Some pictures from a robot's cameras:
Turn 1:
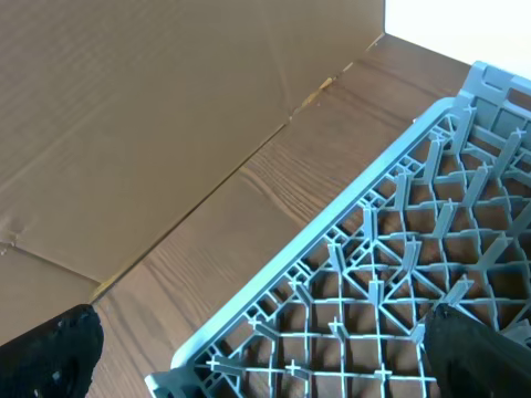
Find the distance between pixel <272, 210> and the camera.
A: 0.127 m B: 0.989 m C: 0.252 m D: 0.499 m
D
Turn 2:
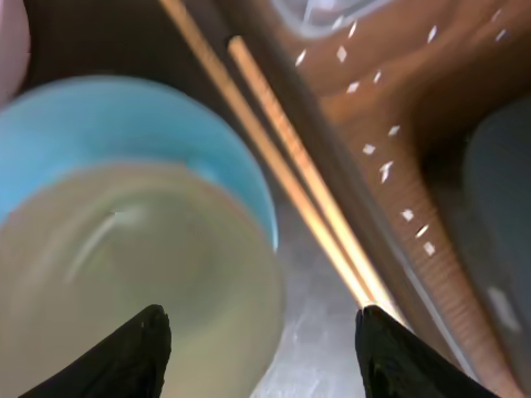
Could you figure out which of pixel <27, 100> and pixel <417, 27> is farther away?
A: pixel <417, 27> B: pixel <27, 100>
A
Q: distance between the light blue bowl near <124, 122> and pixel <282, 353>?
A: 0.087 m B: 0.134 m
B
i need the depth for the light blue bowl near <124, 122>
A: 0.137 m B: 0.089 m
A
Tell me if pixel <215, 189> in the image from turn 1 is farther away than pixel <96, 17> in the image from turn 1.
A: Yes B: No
A
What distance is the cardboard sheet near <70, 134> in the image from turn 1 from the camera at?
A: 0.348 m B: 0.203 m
A
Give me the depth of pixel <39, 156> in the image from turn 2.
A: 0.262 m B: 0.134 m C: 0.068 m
B
